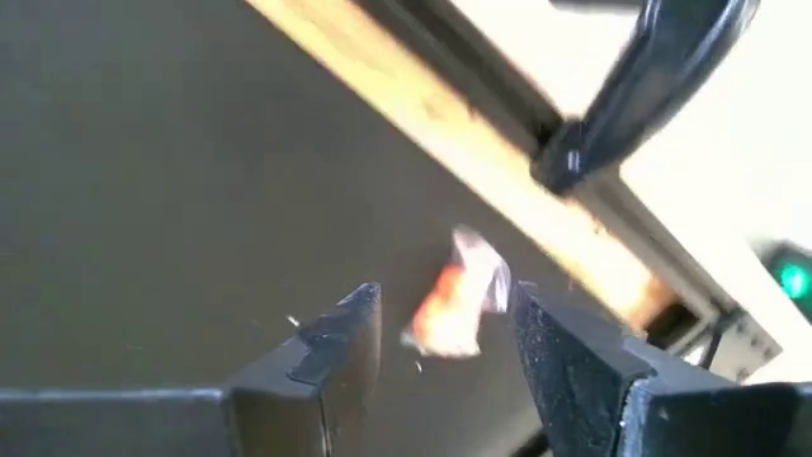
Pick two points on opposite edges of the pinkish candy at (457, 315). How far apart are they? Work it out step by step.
Physical size ≈ 5.8 cm
Edge pixels: (438, 355), (492, 246)
Size in pixels = √((492 − 438)² + (355 − 246)²) = 122 px
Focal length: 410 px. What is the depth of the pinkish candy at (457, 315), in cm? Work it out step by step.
Depth = focal length × physical size ÷ size in pixels = 410 × 5.8 ÷ 122 = 19.5 cm
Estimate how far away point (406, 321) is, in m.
0.20
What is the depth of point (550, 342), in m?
0.08
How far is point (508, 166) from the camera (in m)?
0.17
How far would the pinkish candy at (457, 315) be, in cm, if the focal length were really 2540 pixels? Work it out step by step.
Depth = focal length × physical size ÷ size in pixels = 2540 × 5.8 ÷ 122 = 120.8 cm
